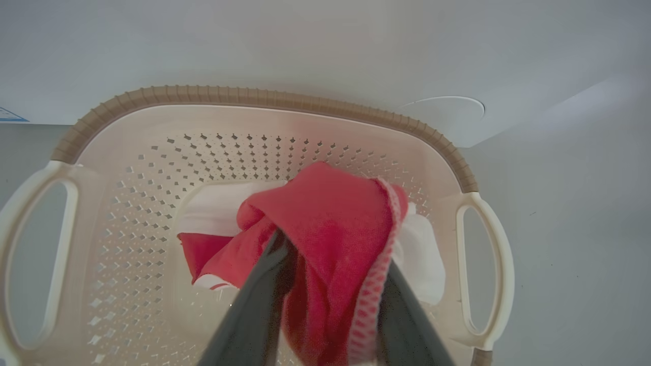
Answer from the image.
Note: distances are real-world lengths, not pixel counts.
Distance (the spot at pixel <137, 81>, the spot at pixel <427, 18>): 7.9 inches
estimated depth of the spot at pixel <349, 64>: 6.8 inches
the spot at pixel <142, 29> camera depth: 5.3 inches
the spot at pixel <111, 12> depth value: 4.8 inches
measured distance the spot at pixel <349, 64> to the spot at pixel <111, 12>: 5.4 inches
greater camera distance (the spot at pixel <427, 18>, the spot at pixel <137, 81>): the spot at pixel <137, 81>
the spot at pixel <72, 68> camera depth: 6.3 inches
